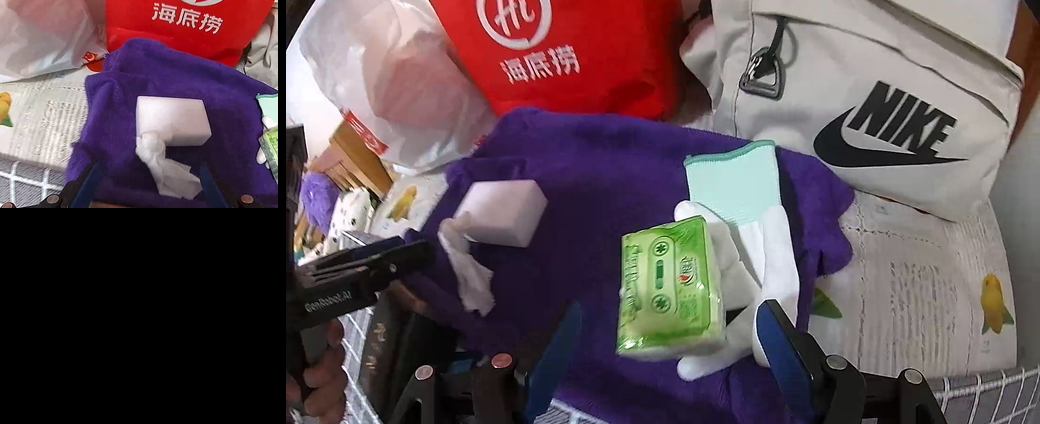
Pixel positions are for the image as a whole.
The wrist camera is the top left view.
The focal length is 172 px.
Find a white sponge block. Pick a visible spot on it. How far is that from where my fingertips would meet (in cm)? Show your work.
Where the fingertips would meet: at (149, 164), depth ≈ 13.1 cm
White sponge block: at (172, 119), depth ≈ 17.9 cm
Ahead = object depth − fingertip depth = 17.9 − 13.1 = 4.8 cm
Right of the fingertips ≈ 2.4 cm
Down from the fingertips ≈ -3.6 cm
Straight-line distance = √(ahead² + right² + down²) = √(4.8² + 2.4² + (-3.6)²) = 6.5 cm
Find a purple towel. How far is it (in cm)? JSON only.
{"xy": [181, 88], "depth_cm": 24.3}
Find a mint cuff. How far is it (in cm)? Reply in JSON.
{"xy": [271, 107], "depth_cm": 23.6}
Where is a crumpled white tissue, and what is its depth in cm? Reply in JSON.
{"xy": [167, 169], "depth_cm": 15.9}
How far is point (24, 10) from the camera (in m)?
0.109
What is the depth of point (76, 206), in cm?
7.1
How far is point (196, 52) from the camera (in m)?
0.246
